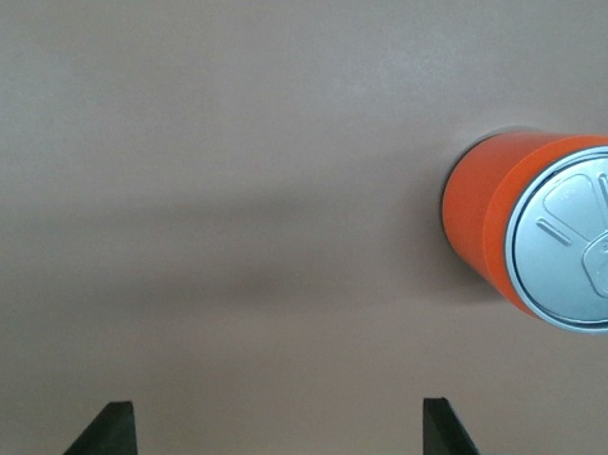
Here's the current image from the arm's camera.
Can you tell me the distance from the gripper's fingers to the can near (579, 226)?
34.9 centimeters
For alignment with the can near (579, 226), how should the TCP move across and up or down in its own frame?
24.0 centimeters right / 3.3 centimeters up
